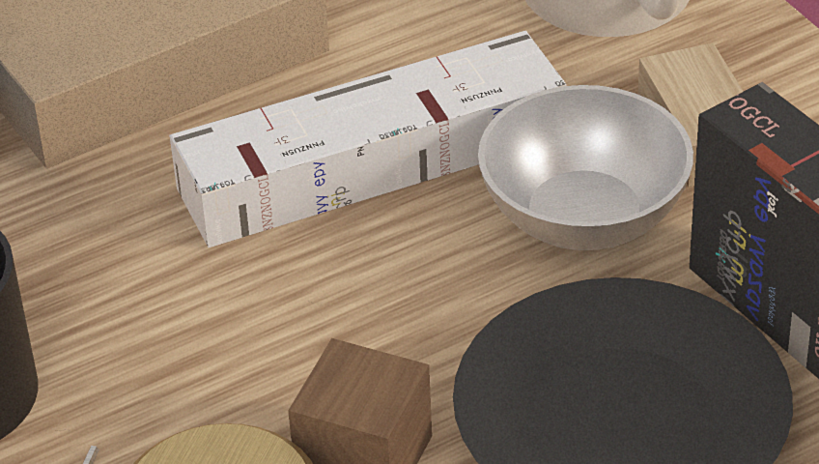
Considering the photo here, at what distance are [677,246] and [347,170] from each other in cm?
16.0

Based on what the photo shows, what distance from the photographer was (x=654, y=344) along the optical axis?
3.483ft

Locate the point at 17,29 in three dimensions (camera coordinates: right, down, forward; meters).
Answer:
(-0.196, -0.101, 1.186)

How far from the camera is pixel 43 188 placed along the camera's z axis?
1.162m

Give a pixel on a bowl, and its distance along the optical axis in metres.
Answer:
[585, 165], 1.152 metres

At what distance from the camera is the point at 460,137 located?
1.146 metres

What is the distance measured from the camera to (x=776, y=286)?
104.7 centimetres

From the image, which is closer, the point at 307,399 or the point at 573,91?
the point at 307,399

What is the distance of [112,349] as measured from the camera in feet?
3.542

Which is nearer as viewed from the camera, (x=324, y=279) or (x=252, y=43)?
(x=324, y=279)

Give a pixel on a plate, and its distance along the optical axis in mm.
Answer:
(622,380), 1049 mm

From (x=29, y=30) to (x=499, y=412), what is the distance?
33.0 centimetres

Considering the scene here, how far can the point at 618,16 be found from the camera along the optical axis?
1.225m

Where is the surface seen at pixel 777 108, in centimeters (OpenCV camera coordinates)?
(16.1, -5.4, 104.0)

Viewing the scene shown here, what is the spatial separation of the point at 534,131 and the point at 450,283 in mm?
94

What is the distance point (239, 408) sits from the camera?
41.33 inches

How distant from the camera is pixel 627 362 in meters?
1.057

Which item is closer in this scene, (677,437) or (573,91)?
(677,437)

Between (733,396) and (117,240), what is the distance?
0.305m
